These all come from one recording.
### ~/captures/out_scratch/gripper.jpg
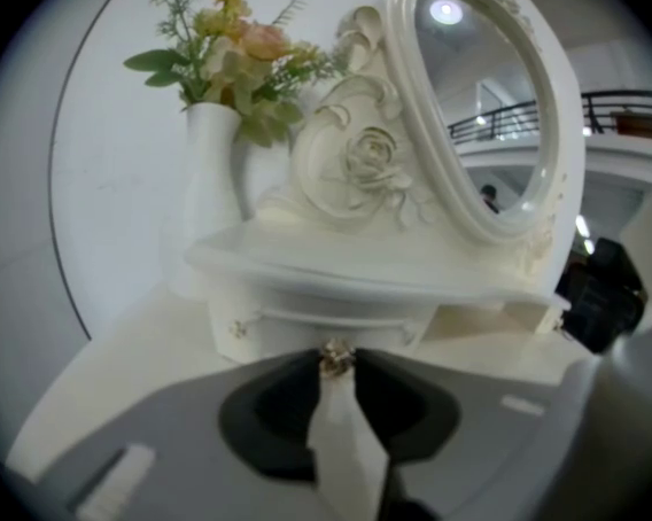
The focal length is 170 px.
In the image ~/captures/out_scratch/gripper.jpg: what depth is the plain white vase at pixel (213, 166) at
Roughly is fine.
6 inches.
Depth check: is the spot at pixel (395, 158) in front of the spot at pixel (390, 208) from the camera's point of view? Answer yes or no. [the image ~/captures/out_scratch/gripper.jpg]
Yes.
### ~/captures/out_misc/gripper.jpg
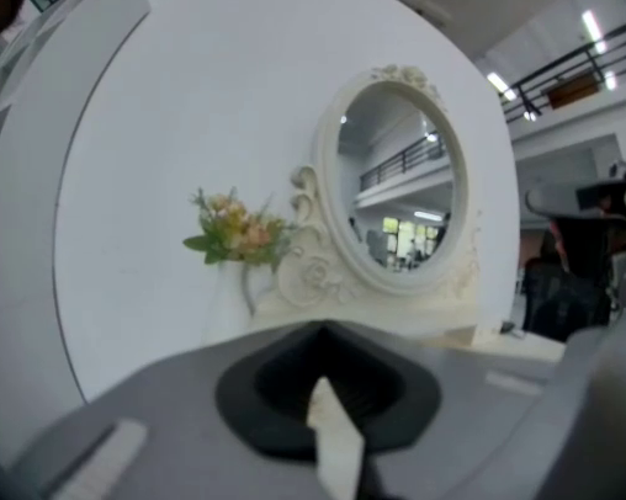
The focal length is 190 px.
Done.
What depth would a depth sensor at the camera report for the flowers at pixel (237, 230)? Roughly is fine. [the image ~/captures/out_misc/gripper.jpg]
11 inches.
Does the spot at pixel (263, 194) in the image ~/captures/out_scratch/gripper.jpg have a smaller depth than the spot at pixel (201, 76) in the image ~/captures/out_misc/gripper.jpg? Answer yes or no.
Yes.
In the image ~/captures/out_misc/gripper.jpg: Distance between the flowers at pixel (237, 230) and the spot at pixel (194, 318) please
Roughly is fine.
10 inches.
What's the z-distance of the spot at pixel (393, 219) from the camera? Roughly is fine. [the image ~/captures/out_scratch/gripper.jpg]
8 inches.
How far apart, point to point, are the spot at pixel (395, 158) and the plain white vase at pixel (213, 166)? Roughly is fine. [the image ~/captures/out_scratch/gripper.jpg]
8 inches.
